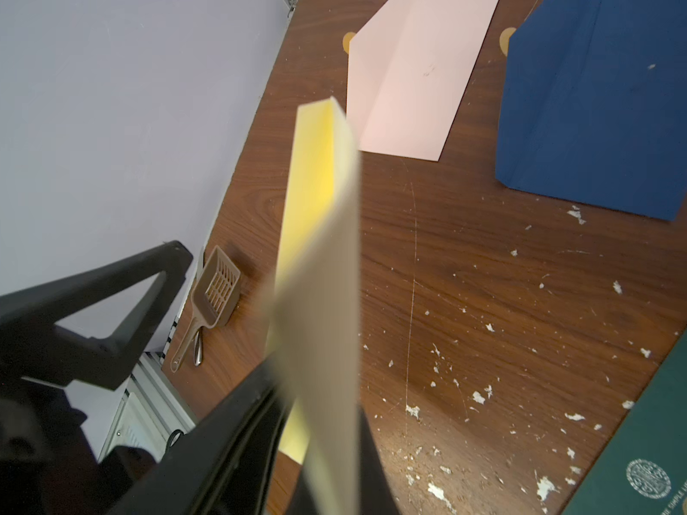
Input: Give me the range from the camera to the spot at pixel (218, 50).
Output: 50.0 centimetres
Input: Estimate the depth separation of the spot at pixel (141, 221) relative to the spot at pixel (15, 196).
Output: 11.9 centimetres
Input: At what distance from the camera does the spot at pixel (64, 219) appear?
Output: 39.6 centimetres
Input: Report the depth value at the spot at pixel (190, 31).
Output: 46.0 centimetres
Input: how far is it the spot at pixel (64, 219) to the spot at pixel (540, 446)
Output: 61.6 centimetres
